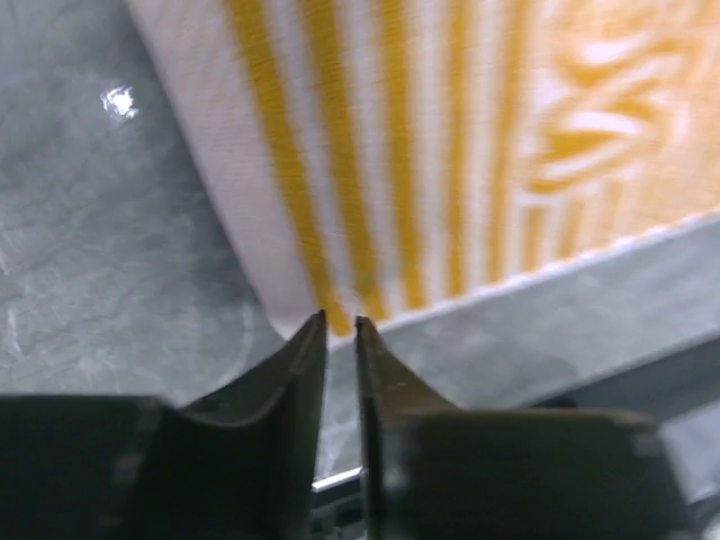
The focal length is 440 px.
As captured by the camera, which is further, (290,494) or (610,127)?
(610,127)

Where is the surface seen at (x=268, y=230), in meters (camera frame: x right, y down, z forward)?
(-0.026, -0.012, 0.128)

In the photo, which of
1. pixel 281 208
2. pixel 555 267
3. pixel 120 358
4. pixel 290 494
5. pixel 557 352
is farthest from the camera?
pixel 557 352

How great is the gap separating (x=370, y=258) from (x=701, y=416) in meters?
0.40

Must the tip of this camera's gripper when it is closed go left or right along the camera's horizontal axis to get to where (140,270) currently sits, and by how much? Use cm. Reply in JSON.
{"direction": "left", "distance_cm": 5.9}

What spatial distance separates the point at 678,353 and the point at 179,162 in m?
0.32

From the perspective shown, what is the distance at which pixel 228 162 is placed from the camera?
0.11 meters

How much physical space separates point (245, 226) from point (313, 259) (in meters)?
0.02

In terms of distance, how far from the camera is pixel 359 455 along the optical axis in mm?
251

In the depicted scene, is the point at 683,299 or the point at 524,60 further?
the point at 683,299

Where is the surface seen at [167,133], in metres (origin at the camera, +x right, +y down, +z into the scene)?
(-0.047, -0.034, 0.106)

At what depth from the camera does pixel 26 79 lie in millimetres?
91

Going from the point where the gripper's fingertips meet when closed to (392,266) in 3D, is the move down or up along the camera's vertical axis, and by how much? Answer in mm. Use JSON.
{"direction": "up", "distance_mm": 20}

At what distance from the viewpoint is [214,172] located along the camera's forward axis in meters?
0.12

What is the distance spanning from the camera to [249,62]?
97 millimetres

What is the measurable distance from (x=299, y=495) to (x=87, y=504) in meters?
0.07

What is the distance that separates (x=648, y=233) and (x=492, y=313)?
73mm

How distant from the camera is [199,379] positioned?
0.17 metres

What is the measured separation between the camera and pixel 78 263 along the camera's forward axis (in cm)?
12.2

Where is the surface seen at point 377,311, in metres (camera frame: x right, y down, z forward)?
(0.007, 0.014, 0.164)

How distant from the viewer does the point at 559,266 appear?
0.18m

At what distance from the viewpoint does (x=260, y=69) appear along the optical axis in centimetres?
9.8

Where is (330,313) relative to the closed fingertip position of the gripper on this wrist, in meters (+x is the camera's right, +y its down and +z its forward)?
(-0.004, -0.003, 0.007)

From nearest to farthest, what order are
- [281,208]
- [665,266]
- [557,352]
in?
[281,208]
[665,266]
[557,352]

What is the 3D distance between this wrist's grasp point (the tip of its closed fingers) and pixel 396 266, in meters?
0.03

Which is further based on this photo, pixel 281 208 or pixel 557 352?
pixel 557 352

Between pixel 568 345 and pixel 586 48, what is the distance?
0.17 meters
